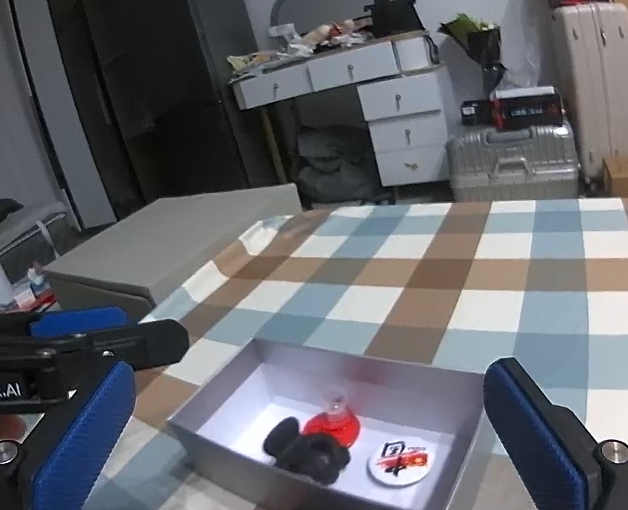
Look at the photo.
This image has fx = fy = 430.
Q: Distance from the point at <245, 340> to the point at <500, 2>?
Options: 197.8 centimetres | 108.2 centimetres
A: 197.8 centimetres
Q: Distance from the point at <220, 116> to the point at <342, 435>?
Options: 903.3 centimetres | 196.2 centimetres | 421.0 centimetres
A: 196.2 centimetres
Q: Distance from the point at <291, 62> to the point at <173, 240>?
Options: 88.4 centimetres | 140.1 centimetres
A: 140.1 centimetres
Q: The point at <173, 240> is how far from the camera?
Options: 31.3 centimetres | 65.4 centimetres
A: 65.4 centimetres
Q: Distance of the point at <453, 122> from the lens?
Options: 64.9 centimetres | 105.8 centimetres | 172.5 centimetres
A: 172.5 centimetres
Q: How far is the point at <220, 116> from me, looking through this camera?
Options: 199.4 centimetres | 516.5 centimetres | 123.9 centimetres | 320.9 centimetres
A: 199.4 centimetres
